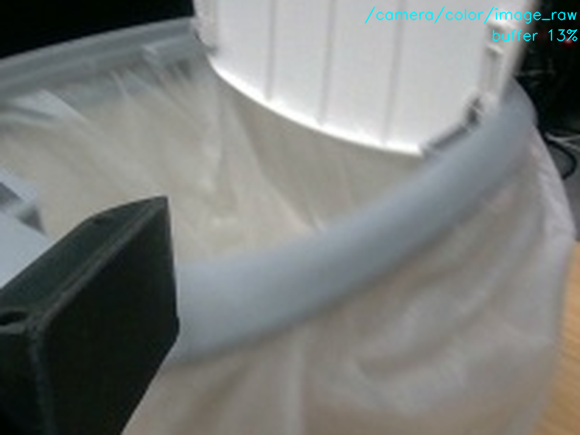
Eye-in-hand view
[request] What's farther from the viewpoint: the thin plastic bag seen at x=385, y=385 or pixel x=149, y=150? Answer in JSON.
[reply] {"result": "pixel x=149, y=150"}
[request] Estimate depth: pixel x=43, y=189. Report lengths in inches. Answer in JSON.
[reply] {"result_in": 10.8}
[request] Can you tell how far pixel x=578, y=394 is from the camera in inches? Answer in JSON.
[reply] {"result_in": 15.3}
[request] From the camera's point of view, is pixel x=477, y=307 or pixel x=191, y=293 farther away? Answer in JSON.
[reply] {"result": "pixel x=477, y=307"}
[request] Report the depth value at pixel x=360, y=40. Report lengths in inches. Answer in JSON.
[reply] {"result_in": 8.9}
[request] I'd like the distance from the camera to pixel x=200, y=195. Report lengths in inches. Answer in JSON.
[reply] {"result_in": 12.9}
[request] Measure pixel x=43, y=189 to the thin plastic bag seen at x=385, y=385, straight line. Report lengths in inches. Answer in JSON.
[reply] {"result_in": 7.3}
